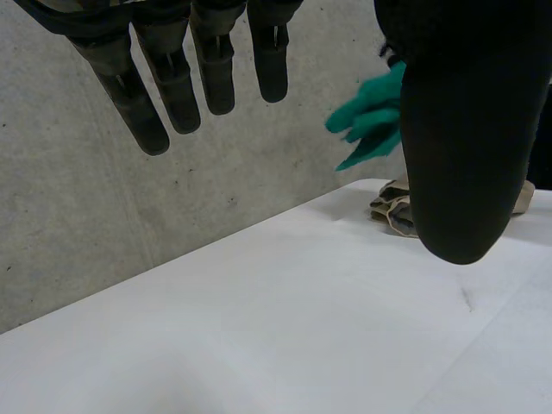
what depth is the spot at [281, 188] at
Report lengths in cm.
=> Roughly 85.4cm.
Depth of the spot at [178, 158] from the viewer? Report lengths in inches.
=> 27.1in or so.
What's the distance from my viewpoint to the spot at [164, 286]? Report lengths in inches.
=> It's roughly 23.4in from the lens.
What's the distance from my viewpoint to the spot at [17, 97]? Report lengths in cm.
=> Roughly 52.5cm from the viewpoint.
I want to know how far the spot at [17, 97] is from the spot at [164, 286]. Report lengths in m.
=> Around 0.380m.
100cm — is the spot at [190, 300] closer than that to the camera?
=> yes
